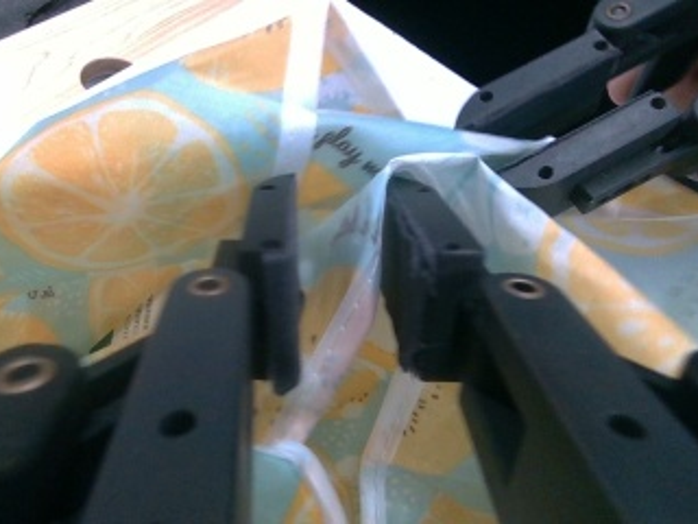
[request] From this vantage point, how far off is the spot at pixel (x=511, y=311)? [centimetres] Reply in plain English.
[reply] From where the picture was taken, the spot at pixel (x=511, y=311) is about 7.6cm away.
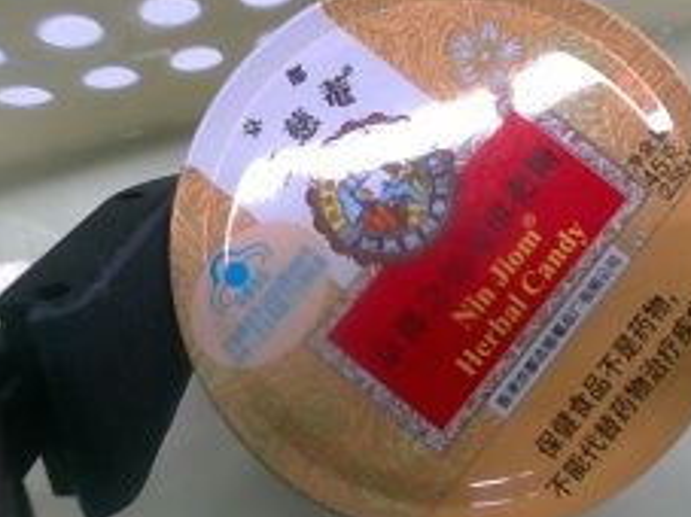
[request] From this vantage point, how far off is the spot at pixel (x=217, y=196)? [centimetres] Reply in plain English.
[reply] From where the picture was taken, the spot at pixel (x=217, y=196) is about 6.9cm away.
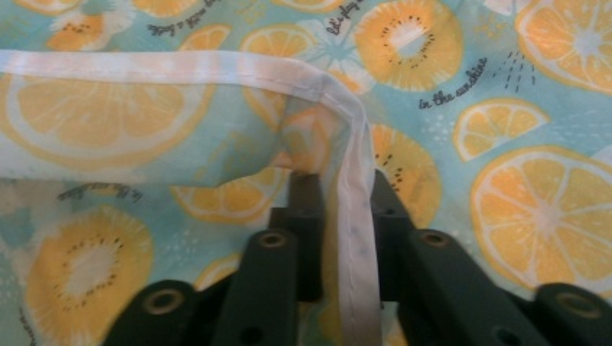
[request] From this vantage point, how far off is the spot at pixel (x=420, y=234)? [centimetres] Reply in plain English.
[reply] From where the picture was taken, the spot at pixel (x=420, y=234) is about 7.3cm away.
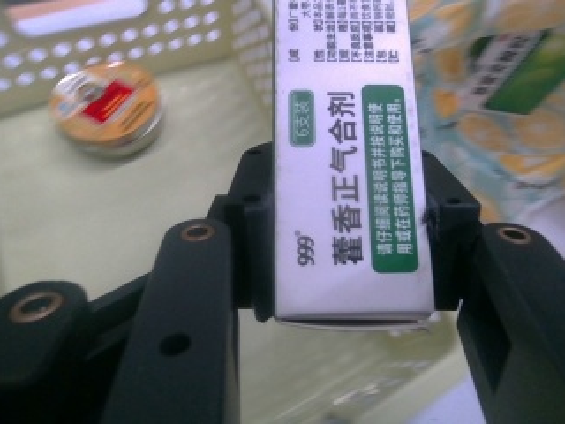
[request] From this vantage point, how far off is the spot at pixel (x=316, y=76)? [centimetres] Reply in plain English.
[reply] From where the picture was taken, the spot at pixel (x=316, y=76) is about 9.6cm away.
